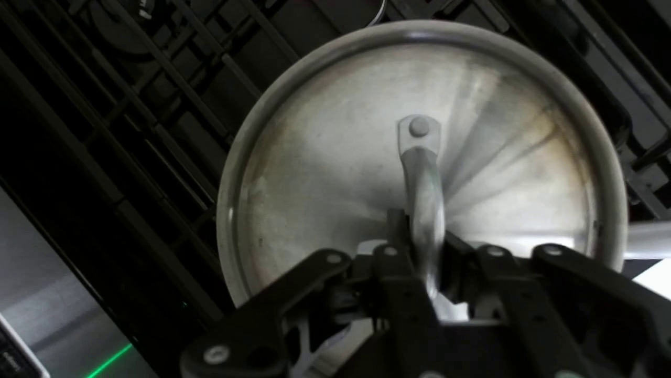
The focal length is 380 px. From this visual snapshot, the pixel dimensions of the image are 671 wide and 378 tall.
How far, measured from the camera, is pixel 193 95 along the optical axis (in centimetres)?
39.1

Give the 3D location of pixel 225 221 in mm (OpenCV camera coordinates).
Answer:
(-58, 16, 196)

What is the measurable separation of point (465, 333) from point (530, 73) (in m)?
0.136

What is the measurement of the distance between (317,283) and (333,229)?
0.249 feet

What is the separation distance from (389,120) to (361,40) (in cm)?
4.0

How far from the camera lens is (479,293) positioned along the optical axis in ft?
0.321

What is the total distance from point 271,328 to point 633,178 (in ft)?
1.189

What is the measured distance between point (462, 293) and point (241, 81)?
33.0 centimetres

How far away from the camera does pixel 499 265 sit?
0.114 meters

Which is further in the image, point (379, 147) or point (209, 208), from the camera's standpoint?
point (209, 208)

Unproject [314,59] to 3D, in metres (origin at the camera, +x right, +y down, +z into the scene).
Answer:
(-0.011, -0.063, 0.186)

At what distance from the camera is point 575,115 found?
17.6 centimetres

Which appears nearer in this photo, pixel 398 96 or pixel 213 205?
pixel 398 96

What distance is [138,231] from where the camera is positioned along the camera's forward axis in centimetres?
41.5

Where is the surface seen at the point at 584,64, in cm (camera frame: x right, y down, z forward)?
(23.4, -12.0, 36.6)

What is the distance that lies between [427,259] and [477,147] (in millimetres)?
68

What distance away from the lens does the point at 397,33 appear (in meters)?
0.180

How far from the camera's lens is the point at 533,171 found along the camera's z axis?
7.03 inches

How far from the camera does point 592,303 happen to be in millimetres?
104

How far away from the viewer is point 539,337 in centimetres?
8.0

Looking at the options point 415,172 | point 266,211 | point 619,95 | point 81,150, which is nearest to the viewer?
point 415,172

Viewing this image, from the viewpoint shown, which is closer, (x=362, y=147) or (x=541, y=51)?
(x=362, y=147)

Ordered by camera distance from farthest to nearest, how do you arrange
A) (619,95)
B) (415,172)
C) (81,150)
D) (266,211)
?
(81,150) > (619,95) > (266,211) > (415,172)
